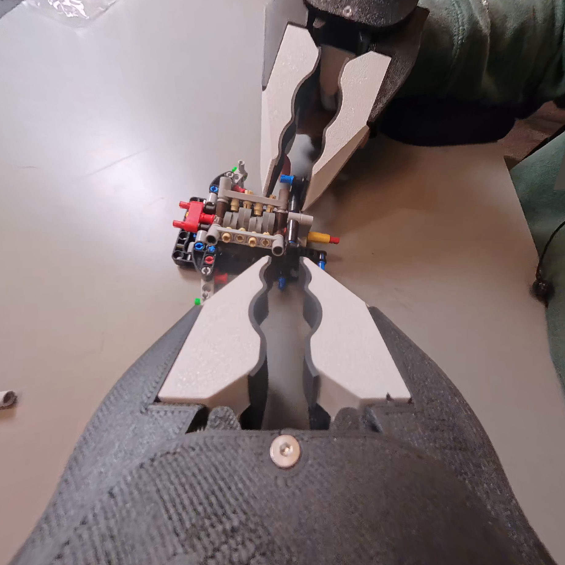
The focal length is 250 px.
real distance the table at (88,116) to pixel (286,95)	192 mm
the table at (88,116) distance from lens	225 mm
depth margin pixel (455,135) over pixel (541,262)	53 mm
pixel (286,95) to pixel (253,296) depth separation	55 mm
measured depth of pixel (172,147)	222 mm
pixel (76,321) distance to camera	153 mm
